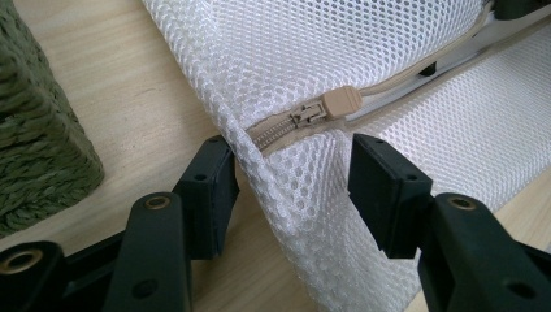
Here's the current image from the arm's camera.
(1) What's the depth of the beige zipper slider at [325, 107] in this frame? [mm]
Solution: 103 millimetres or so.
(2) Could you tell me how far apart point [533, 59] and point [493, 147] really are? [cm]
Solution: Somewhere around 9.7 centimetres.
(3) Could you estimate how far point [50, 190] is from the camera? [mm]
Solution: Point [50, 190] sits about 93 millimetres away.
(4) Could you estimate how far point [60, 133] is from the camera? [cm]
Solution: Somewhere near 6.8 centimetres.
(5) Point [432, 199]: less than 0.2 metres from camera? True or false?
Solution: True.
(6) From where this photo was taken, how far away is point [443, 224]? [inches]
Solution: The camera is 2.6 inches from point [443, 224].
